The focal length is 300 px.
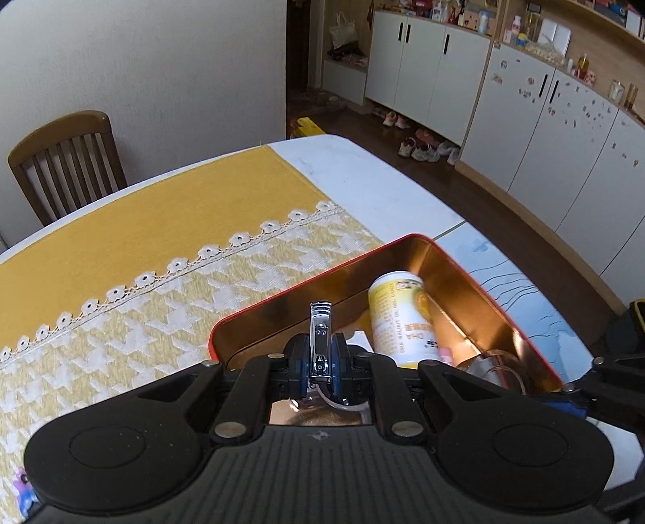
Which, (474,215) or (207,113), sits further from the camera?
(474,215)

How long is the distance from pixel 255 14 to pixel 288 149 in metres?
0.788

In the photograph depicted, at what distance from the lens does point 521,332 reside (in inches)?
6.85

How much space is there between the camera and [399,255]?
23.5 centimetres

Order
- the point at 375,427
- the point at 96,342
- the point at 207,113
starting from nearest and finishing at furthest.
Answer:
the point at 375,427, the point at 96,342, the point at 207,113

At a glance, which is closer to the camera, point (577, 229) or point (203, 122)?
point (203, 122)

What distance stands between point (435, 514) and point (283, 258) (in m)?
0.261

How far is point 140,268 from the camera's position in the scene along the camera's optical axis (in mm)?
266

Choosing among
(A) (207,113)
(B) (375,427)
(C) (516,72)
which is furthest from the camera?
(C) (516,72)

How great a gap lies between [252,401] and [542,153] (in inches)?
72.54

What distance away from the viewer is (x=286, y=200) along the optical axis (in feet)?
1.119

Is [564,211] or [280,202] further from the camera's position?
[564,211]

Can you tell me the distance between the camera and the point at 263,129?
1.121m

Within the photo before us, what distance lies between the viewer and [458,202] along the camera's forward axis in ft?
5.255

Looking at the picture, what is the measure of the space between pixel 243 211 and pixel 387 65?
2.183 m

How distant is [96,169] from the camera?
0.721 metres

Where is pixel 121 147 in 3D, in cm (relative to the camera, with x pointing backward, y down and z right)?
(-80.7, -41.5, -67.8)

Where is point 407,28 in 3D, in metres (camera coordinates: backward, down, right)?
(-1.512, -1.650, 0.601)

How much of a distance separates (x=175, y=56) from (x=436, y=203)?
92.5 centimetres

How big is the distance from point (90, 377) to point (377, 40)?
248.9cm

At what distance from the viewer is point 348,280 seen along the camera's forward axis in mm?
224

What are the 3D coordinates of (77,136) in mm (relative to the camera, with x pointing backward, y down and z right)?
(-602, -385, -705)

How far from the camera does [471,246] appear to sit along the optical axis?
1.043ft
